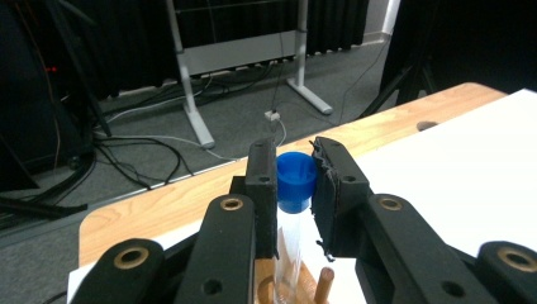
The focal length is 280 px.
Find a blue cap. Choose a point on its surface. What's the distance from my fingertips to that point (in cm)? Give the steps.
Where the fingertips would meet: pixel (293, 168), depth ≈ 11.2 cm
Blue cap: pixel (296, 170), depth ≈ 9.6 cm
Ahead = object depth − fingertip depth = 9.6 − 11.2 = -1.6 cm
Right of the fingertips ≈ 0.0 cm
Down from the fingertips ≈ 0.0 cm
Distance = √(ahead² + right² + down²) = √((-1.6)² + 0.0² + 0.0²) = 1.6 cm
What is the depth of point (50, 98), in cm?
105.0
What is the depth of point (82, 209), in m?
1.125
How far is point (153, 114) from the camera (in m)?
1.697
